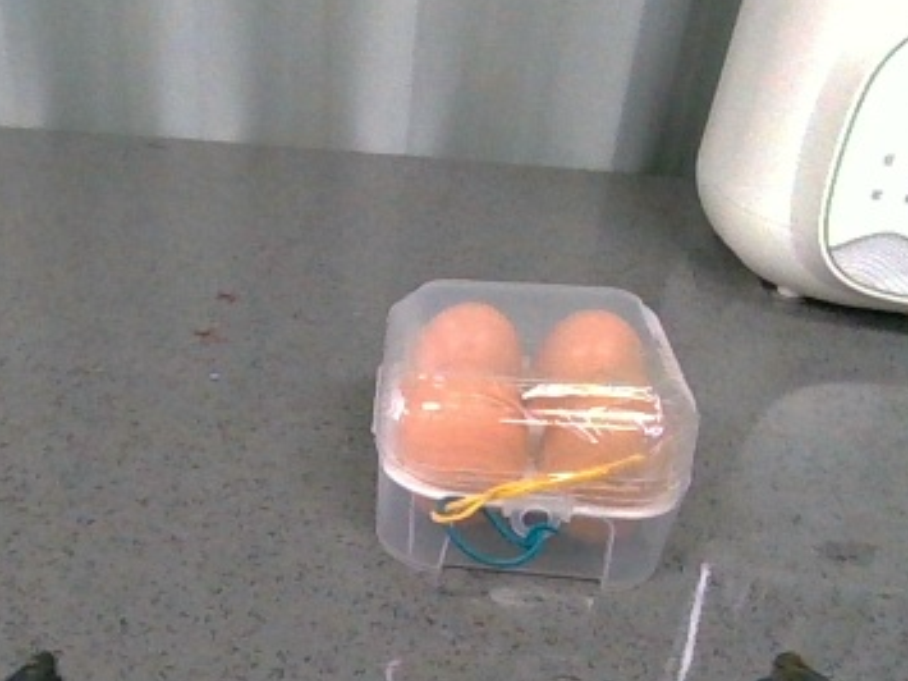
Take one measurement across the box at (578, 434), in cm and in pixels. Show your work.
True span ≈ 9.9 cm
Edges: (375, 414), (693, 446)
Span in pixels = sqrt((693 - 375)^2 + (446 - 414)^2) = 320 px
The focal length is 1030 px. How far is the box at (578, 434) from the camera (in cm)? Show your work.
Depth = focal length * true span / span in pixels = 1030 * 9.9 / 320 = 31.9 cm
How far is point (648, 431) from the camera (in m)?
0.310
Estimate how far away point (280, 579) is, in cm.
33.2
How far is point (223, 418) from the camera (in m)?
0.417
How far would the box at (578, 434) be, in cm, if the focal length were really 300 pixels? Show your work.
Depth = focal length * true span / span in pixels = 300 * 9.9 / 320 = 9.3 cm
